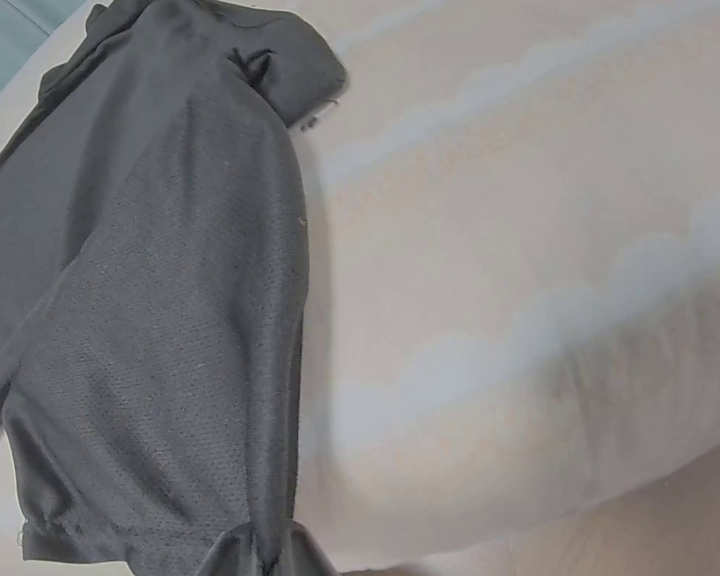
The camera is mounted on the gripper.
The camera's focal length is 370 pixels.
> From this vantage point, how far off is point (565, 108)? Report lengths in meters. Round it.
Depth: 0.11 meters.
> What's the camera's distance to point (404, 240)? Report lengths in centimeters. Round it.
About 11 centimeters from the camera.
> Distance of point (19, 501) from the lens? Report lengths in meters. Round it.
It's about 0.09 meters away.
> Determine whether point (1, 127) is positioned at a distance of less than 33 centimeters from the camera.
Nope
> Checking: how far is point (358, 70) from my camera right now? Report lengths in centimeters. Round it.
Its depth is about 15 centimeters.
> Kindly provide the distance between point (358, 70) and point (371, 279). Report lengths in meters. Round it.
They're about 0.10 meters apart.
